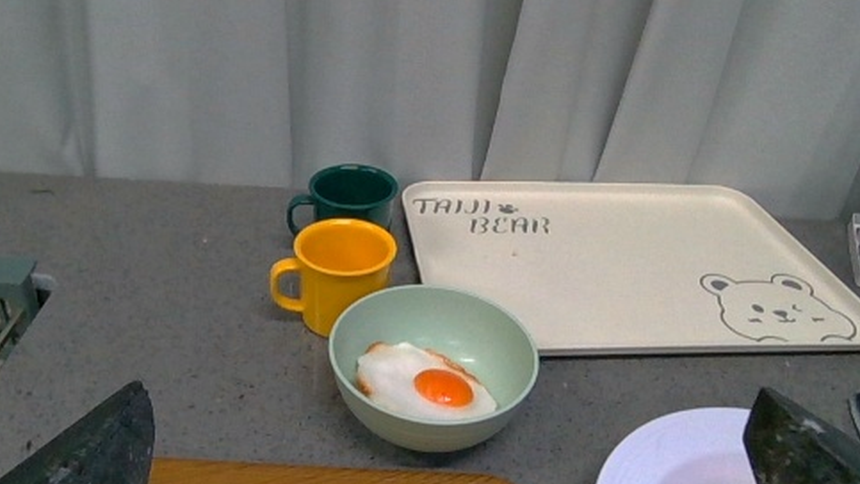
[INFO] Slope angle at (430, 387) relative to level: 6°
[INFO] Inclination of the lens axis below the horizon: 30°
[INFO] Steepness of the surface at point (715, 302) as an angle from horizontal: 2°
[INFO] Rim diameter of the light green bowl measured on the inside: 12.6cm
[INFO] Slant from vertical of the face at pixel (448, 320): 30°
